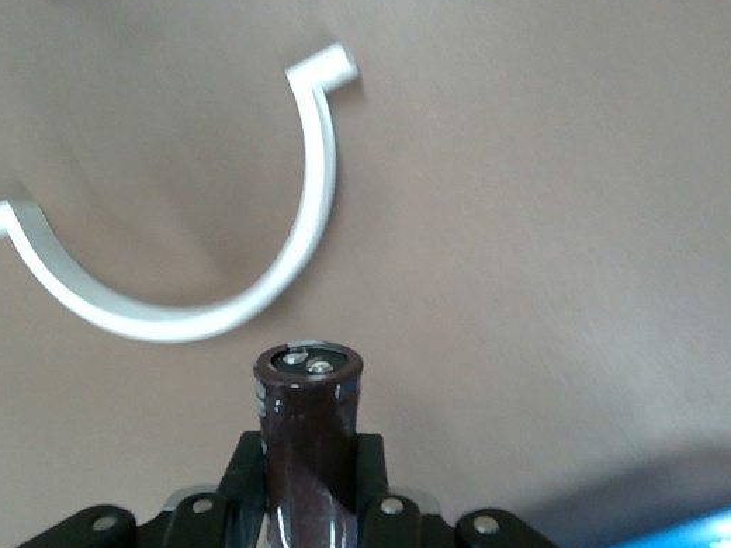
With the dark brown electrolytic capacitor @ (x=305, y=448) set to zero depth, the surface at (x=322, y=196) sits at 9.4 centimeters.
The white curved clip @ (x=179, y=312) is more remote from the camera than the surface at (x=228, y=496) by 14.4 centimeters.
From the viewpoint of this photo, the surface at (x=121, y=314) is 25.7 centimeters away.
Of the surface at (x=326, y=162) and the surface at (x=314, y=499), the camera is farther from the surface at (x=326, y=162).
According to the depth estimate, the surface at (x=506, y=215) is 24.7 centimeters from the camera.
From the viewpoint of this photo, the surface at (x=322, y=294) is 26.4 centimeters away.
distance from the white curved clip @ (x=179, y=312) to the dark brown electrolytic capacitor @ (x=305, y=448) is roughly 14.8 centimeters
